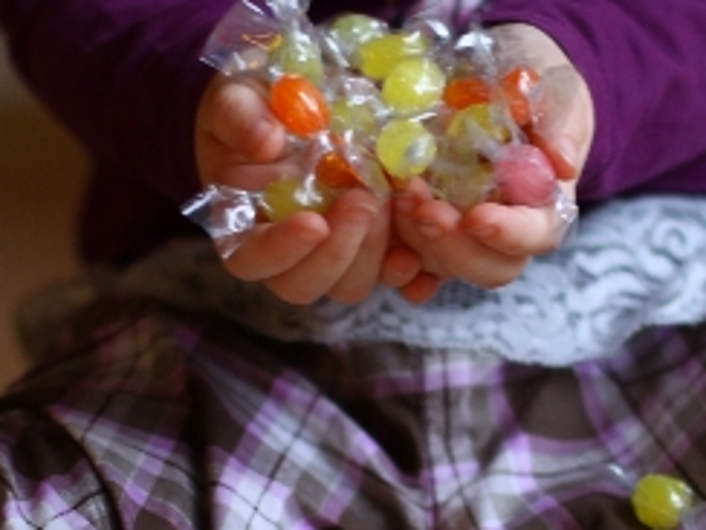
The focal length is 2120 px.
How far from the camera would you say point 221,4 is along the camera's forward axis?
2.88 ft

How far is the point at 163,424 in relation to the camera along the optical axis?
833mm

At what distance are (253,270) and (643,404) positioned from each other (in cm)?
20

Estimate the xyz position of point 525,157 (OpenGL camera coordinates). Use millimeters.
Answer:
(60, 37, -737)

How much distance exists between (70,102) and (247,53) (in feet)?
0.54

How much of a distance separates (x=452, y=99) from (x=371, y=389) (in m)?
0.14

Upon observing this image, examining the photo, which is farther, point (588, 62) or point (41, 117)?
point (41, 117)

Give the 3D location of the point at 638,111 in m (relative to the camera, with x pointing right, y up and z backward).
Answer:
(0.11, 0.06, -0.83)

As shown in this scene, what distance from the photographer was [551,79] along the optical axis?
771 mm

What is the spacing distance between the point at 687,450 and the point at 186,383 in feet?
0.66

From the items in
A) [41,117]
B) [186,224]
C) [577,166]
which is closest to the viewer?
[577,166]

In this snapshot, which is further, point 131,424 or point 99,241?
point 99,241

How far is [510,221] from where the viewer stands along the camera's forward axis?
726 millimetres

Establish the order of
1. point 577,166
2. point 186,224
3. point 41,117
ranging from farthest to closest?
point 41,117 > point 186,224 > point 577,166

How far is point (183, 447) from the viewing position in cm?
82

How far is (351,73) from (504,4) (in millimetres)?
94

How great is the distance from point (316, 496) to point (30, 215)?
4.69 feet

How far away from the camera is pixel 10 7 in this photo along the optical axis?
0.97 meters

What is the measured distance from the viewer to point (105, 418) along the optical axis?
0.83 meters

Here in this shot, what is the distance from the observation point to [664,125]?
857 mm

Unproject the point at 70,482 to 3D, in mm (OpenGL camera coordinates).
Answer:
(-106, -81, -792)

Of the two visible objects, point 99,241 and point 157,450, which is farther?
point 99,241

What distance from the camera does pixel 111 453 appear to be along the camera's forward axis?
0.80 meters
